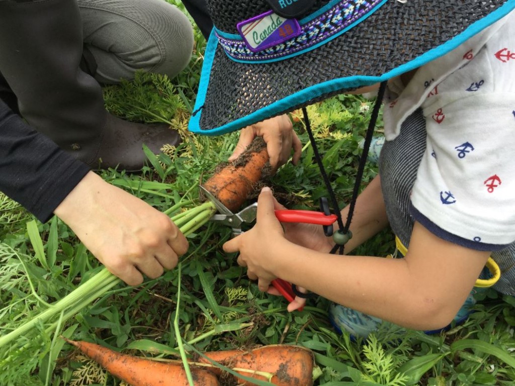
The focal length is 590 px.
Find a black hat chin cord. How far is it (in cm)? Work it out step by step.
Location: (345, 227)
Opposite edges: (333, 252), (382, 82)
Size in the image = √((382 − 333)² + (252 − 82)²) = 177 px
Actual size ≈ 15.6 cm
Depth = focal length × actual size / size in the image = 590 × 15.6 / 177 = 52.0 cm
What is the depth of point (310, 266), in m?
0.508
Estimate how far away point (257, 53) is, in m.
0.411
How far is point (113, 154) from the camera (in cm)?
71.5
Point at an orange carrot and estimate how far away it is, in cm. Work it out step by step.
Location: (239, 176)
Opposite edges: (218, 200), (265, 144)
Size in the image = √((265 − 218)² + (200 − 144)²) = 73 px
Actual size ≈ 7.9 cm
Depth = focal length × actual size / size in the image = 590 × 7.9 / 73 = 63.8 cm
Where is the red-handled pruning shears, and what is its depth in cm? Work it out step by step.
Location: (279, 215)
Opposite edges: (200, 188), (328, 225)
Size in the image = √((328 − 200)² + (225 − 188)²) = 133 px
Actual size ≈ 13.2 cm
Depth = focal length × actual size / size in the image = 590 × 13.2 / 133 = 58.6 cm
